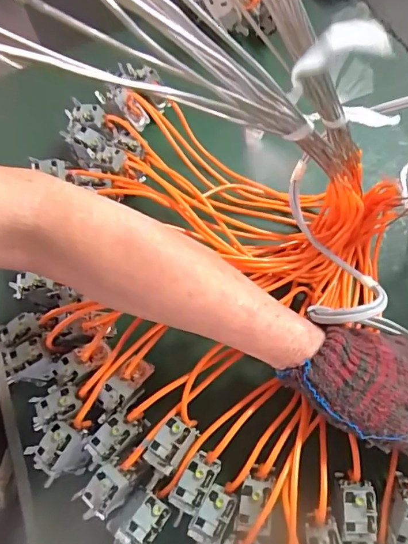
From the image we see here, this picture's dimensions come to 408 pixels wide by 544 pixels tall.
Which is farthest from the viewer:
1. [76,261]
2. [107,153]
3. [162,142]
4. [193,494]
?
[162,142]

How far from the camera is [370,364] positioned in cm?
30.1

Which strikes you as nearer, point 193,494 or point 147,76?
point 193,494

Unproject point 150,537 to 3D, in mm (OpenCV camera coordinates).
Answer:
(-39, 193, 308)

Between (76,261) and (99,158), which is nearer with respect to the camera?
(76,261)

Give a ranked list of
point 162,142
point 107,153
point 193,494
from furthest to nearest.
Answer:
1. point 162,142
2. point 107,153
3. point 193,494

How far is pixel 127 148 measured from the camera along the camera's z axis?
454 millimetres

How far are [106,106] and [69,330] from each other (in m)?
0.25

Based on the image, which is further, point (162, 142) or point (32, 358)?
point (162, 142)

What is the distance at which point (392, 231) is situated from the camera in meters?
0.45

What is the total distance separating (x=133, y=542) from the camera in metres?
0.31

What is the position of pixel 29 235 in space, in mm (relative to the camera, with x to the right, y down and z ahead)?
(-108, -23, 279)

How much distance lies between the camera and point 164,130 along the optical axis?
44.9 cm

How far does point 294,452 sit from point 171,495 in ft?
0.32

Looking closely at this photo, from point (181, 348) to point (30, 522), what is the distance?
0.19 metres

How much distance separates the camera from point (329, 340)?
0.984 feet

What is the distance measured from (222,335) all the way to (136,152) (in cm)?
23.4

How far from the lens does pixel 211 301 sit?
0.975 feet

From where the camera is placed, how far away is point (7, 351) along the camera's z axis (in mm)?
379

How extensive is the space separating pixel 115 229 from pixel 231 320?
0.10 meters

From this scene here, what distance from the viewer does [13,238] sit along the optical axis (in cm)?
27.7

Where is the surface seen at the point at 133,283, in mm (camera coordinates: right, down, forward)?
(-45, 8, 287)

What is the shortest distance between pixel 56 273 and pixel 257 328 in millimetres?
143
